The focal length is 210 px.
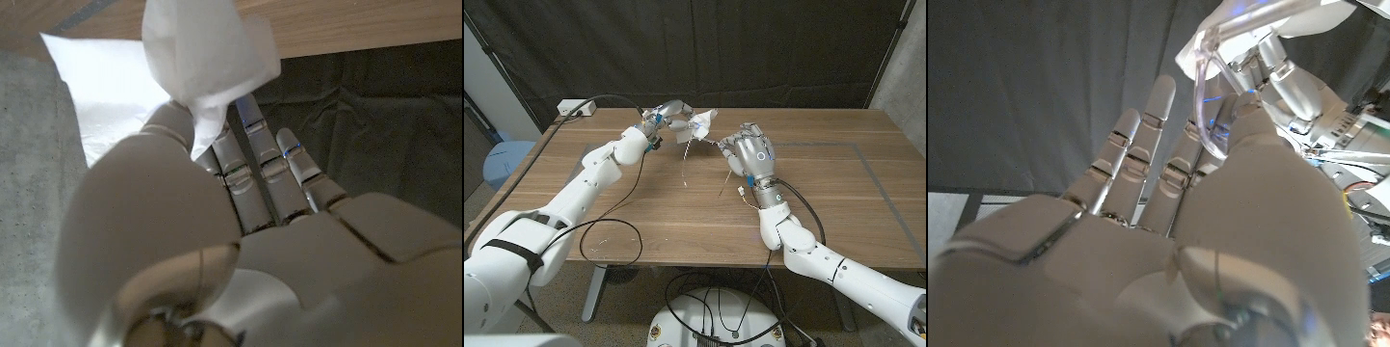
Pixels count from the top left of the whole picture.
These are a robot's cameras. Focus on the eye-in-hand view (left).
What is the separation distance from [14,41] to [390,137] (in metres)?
0.80

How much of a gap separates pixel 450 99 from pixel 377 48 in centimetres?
11.8

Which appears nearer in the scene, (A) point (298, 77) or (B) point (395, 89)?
(B) point (395, 89)

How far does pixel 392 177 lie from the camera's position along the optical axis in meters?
0.33

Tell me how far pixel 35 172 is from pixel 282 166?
0.93m

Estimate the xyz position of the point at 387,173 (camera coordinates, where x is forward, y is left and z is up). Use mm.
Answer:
(330, -243, -1)

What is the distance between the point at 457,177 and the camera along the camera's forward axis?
0.28 metres

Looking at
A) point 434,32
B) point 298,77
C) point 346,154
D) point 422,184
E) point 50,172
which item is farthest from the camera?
point 50,172

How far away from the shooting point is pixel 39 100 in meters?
0.73

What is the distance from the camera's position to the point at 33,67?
71.0cm

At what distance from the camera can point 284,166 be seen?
124mm

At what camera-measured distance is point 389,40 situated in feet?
0.98

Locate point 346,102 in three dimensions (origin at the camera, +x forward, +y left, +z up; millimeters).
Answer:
(360, -194, 109)

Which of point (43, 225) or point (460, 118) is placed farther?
point (43, 225)

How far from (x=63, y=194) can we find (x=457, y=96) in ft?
3.51

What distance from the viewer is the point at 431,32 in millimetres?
269

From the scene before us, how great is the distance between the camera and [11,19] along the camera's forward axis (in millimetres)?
388
